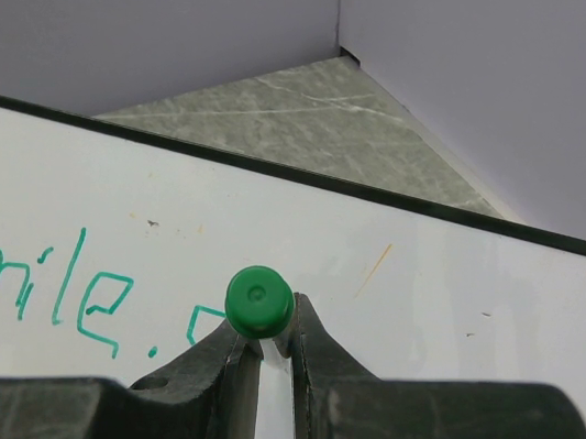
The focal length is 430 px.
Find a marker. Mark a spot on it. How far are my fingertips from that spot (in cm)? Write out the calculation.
Where the fingertips would meet: pixel (276, 305), depth ≈ 14.9 cm
Marker: pixel (258, 302), depth ≈ 9.8 cm
Ahead = object depth - fingertip depth = 9.8 - 14.9 = -5.1 cm
Right of the fingertips ≈ -0.2 cm
Down from the fingertips ≈ -0.7 cm
Straight-line distance = √(ahead² + right² + down²) = √((-5.1)² + (-0.2)² + (-0.7)²) = 5.2 cm
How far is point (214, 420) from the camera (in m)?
0.064
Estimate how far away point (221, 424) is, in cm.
7.0
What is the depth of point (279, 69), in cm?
69.2
